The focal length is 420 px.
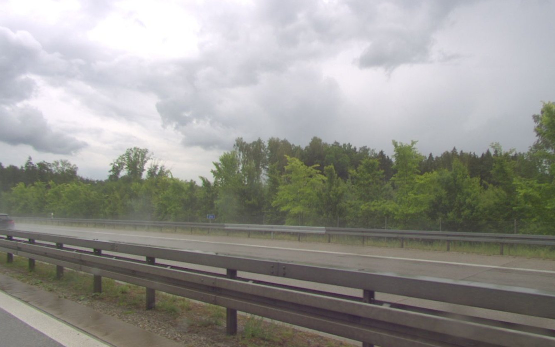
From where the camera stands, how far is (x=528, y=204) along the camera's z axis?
1639cm

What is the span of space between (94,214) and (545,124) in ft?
158

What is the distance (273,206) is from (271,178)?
1.86 meters

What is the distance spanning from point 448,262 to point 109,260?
11.4 metres

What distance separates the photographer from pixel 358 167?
2285 centimetres

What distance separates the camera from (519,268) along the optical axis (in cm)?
1087

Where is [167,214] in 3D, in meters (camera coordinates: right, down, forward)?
(-9.52, 3.51, 37.09)

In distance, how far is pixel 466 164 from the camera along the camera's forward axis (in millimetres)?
18952

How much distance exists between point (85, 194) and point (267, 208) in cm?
3138

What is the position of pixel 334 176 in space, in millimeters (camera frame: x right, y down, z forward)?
(3381, 187, 24230)

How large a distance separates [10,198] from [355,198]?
226 feet

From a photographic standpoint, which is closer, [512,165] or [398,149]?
[512,165]

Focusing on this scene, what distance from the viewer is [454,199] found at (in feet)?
62.3

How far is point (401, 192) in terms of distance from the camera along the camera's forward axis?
21116 mm

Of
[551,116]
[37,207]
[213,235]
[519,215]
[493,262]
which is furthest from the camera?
[37,207]

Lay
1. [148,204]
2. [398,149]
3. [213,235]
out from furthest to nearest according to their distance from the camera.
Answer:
[148,204] → [213,235] → [398,149]

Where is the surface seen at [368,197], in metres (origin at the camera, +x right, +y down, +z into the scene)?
(5.00, 1.30, 22.38)

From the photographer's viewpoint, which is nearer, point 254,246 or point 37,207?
point 254,246

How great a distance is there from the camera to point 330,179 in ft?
79.8

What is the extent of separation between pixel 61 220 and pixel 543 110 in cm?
5600

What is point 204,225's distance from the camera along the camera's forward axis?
2827 centimetres

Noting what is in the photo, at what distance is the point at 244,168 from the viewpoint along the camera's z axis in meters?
29.9
